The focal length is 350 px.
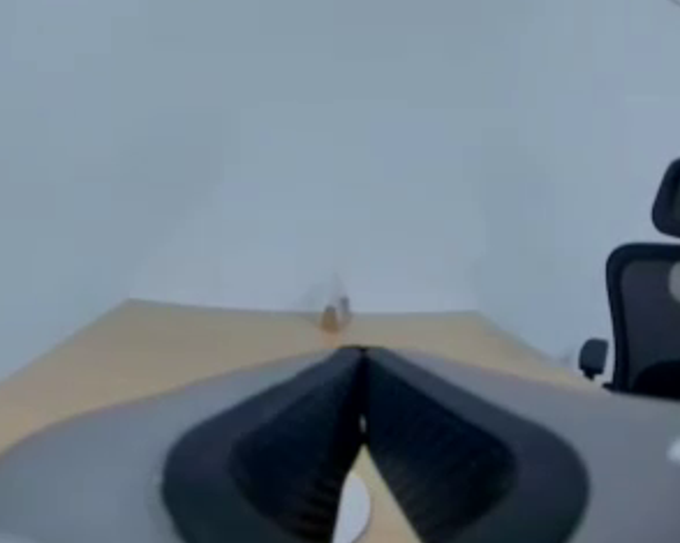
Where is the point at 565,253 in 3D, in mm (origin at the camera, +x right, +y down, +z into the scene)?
(740, -31, 1044)

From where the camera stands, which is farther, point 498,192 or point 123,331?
point 498,192

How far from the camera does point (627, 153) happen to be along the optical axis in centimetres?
102.4

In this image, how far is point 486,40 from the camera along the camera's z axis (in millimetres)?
869

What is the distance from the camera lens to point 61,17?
2.245 ft

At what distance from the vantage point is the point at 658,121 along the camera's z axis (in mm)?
1024

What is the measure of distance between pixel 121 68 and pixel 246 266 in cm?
65.5

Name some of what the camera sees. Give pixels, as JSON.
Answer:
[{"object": "plate", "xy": [350, 509]}]

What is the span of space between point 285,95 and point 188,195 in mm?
370

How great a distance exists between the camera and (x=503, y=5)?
33.60 inches

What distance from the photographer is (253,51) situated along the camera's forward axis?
79.2 centimetres

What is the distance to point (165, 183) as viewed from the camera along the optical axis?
83.9cm

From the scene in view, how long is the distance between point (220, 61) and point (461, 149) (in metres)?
0.723

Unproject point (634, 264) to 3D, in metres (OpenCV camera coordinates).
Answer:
(0.608, 0.018, 0.608)

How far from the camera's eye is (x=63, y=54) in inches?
28.13

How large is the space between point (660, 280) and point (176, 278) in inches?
43.97

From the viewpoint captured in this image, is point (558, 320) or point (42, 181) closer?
point (42, 181)
